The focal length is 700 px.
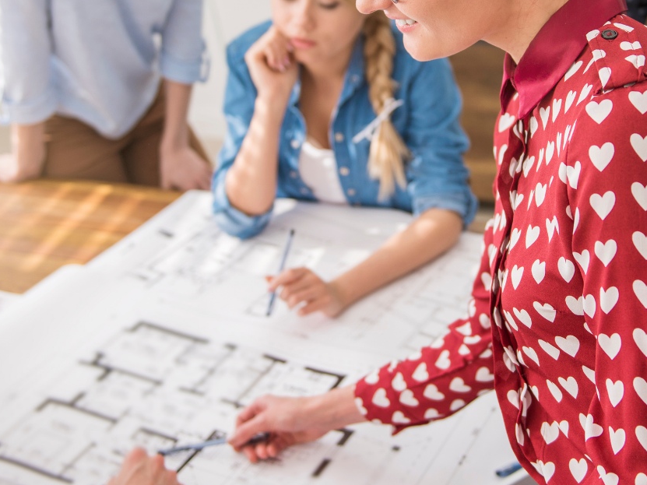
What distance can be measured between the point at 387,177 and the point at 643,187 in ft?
2.86

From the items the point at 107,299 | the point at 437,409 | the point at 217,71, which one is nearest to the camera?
the point at 437,409

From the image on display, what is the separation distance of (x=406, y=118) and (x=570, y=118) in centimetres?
84

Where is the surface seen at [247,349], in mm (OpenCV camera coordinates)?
(-108, 153, 1013)

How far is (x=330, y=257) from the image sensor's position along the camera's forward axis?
1.20 metres

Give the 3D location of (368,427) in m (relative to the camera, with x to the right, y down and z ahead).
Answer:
(0.06, 0.23, 0.88)

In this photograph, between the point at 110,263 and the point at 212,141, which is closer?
the point at 110,263

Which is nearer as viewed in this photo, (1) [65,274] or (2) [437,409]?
(2) [437,409]

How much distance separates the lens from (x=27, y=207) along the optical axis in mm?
1399

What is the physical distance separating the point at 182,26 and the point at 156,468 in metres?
1.14

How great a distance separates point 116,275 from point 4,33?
0.61 metres

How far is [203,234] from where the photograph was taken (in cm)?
129

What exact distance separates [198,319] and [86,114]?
2.55 ft

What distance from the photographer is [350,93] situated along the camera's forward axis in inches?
52.0

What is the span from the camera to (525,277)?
547 mm

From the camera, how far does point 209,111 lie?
137 inches

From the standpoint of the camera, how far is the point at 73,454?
0.88m

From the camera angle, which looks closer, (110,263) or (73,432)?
(73,432)

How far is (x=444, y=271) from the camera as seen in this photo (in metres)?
1.15

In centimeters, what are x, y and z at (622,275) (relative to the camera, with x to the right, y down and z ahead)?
(19, 2, 44)

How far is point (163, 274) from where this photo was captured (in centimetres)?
118

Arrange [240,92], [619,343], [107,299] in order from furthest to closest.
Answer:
1. [240,92]
2. [107,299]
3. [619,343]

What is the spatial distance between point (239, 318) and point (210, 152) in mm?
2463
